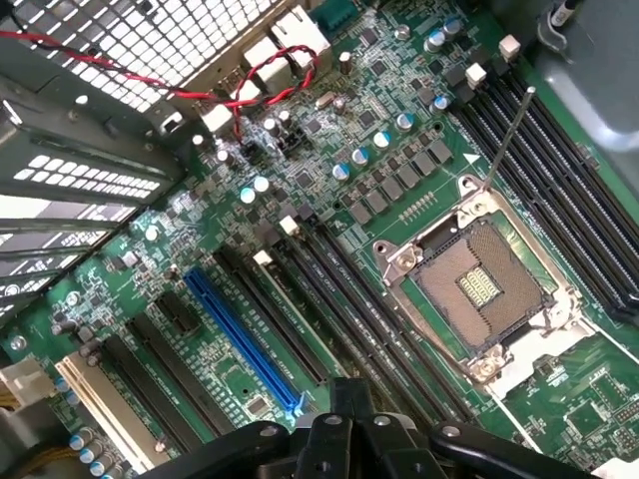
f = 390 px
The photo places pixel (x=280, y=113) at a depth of 208 mm.
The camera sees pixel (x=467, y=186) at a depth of 208 mm.
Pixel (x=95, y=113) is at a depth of 149 mm.
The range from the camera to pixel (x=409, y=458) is 84 mm.
